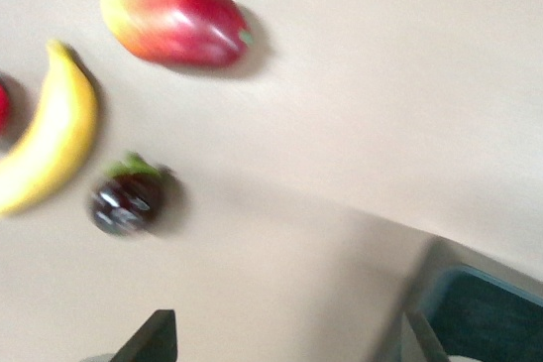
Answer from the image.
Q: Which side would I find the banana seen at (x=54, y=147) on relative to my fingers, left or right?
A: Should be left.
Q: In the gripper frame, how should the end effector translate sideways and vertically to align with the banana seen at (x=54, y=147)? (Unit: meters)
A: It's 0.216 m to the left and 0.082 m up.
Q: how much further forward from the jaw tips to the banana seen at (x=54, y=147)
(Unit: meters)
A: Roughly 0.175 m ahead of the tips.
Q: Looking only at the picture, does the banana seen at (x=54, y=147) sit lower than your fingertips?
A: No.
